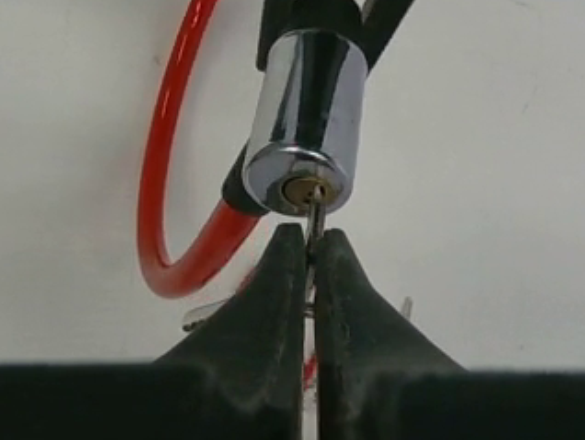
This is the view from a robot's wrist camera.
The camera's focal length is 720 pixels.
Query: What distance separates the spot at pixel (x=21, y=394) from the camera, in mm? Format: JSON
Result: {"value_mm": 35}
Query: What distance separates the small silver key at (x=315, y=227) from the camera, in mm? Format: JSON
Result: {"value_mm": 148}
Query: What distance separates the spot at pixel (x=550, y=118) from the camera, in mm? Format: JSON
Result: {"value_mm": 528}
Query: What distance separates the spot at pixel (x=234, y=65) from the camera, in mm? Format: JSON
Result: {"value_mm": 379}
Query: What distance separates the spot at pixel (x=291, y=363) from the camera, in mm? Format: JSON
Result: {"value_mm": 82}
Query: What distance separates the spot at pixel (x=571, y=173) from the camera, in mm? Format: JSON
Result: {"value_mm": 545}
